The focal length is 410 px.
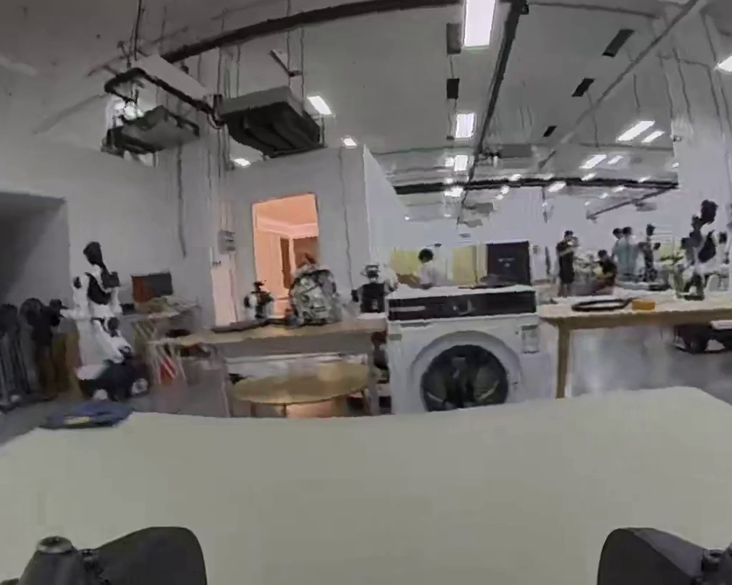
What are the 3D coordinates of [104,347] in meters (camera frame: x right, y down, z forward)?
(-2.581, 0.465, 3.528)

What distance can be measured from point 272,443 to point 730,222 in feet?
22.909

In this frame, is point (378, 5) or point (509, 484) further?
point (378, 5)

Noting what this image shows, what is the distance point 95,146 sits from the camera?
17.753 ft

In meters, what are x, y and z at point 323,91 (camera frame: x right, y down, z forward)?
(-1.009, -4.519, 8.609)

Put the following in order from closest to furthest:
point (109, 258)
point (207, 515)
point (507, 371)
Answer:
point (207, 515)
point (507, 371)
point (109, 258)

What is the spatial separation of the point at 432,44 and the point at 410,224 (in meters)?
3.823

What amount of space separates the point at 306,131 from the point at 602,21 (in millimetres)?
5503

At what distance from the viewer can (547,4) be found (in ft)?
17.497

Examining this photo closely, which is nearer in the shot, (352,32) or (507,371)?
(507,371)

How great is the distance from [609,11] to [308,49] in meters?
5.369

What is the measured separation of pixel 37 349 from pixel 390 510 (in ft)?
17.103

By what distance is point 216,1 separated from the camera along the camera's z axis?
5.028m

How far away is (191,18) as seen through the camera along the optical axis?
528.9 centimetres

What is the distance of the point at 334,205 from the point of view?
6.621 m

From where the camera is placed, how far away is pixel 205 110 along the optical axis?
5.597 m

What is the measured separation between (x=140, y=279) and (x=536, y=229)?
7204mm

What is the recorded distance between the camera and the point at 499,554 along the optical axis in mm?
448

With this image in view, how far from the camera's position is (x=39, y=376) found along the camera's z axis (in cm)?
396.9

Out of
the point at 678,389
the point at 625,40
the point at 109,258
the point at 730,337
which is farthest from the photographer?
the point at 625,40

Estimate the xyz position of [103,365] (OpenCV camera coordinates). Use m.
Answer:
(-2.550, 0.633, 3.434)

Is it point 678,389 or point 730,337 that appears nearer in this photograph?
point 678,389

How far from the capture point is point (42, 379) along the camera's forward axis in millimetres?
3963
